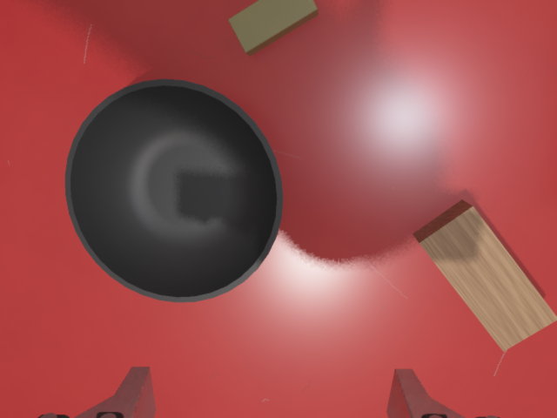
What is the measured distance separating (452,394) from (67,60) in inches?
11.23

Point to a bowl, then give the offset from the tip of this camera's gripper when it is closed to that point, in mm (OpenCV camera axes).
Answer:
(173, 191), offset (-56, -67, 102)

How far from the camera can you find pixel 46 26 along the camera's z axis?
229 millimetres

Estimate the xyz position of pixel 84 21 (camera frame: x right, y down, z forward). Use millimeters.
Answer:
(-103, -100, 226)

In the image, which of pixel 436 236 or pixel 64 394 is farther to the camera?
pixel 64 394

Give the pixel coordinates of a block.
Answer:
(485, 275)

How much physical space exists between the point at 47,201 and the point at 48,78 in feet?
0.230

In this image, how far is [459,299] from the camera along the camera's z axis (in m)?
0.232

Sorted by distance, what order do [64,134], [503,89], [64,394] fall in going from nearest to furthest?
[503,89], [64,134], [64,394]

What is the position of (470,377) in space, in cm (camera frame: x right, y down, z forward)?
(10.9, 9.5, 24.0)

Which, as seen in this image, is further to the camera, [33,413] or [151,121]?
[33,413]

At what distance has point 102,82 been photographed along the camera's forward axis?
0.232 meters

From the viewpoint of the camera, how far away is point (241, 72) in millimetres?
221

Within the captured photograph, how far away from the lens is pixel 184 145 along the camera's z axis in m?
0.229

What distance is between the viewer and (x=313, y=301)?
242 mm

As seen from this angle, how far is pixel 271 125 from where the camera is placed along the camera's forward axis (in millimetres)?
225

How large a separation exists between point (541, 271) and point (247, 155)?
0.166 metres

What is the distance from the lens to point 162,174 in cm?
23.4

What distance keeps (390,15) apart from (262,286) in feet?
0.516
